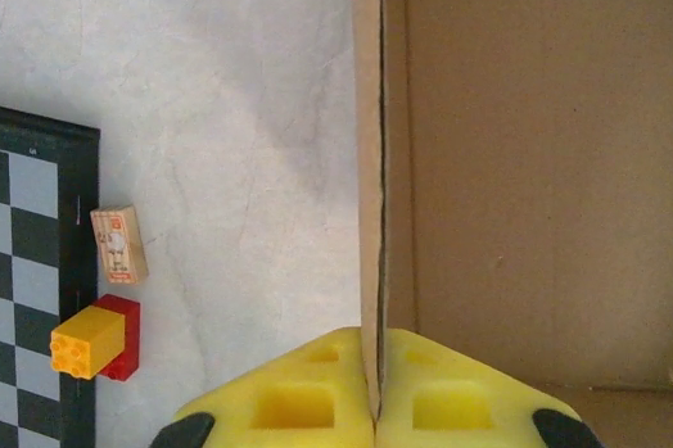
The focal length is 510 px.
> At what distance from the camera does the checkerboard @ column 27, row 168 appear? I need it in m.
Looks like 0.349 m.
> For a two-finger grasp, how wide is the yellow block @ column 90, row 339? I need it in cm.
Something like 5.1 cm.
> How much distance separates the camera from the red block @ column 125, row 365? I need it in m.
I'd say 0.404 m.
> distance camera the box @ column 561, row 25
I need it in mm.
Close to 284 mm.
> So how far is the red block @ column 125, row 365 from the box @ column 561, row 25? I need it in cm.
Just about 40.6 cm.
